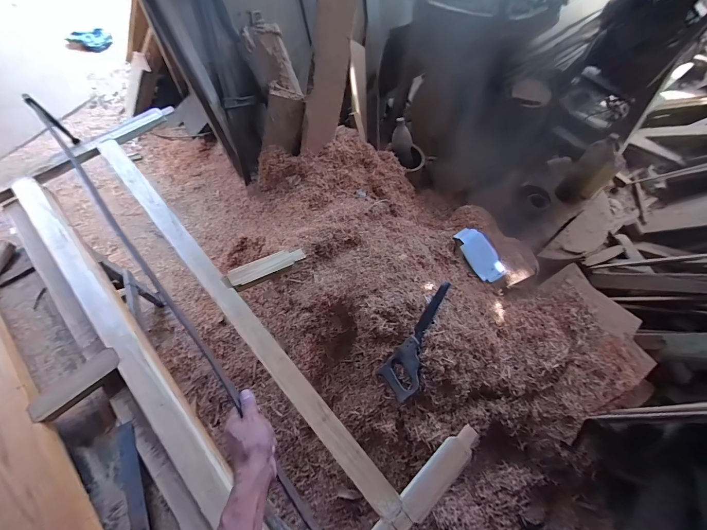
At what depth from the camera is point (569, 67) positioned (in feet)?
5.214

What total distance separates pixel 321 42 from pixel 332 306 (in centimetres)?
88.1

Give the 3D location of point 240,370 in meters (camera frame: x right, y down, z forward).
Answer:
(-0.387, 0.360, 1.061)

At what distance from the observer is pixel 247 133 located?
1.211 metres

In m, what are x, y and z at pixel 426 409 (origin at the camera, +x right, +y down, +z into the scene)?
(0.202, 0.401, 0.859)

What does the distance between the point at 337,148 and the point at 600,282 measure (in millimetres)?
1224

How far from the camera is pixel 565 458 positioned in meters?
0.907

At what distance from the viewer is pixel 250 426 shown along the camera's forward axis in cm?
44.5

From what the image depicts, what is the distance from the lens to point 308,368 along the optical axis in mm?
956

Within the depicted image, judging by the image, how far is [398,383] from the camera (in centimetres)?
84.6

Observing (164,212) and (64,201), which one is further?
(64,201)

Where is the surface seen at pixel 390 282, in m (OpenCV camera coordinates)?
(0.109, 0.053, 0.919)

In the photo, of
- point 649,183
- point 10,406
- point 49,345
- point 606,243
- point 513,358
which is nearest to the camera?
point 10,406

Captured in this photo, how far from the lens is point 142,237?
55.74 inches

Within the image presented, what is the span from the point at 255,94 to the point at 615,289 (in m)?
1.599

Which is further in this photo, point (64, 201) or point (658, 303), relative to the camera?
point (64, 201)

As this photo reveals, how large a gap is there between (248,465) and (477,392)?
0.690 meters

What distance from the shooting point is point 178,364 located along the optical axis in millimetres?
1166

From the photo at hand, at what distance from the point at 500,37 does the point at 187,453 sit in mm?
1666

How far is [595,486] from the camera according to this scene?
0.922 metres

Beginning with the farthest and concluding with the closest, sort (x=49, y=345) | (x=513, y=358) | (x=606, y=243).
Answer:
(x=606, y=243) > (x=513, y=358) > (x=49, y=345)

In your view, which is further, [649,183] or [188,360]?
[649,183]

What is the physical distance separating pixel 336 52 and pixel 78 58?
187.6 centimetres
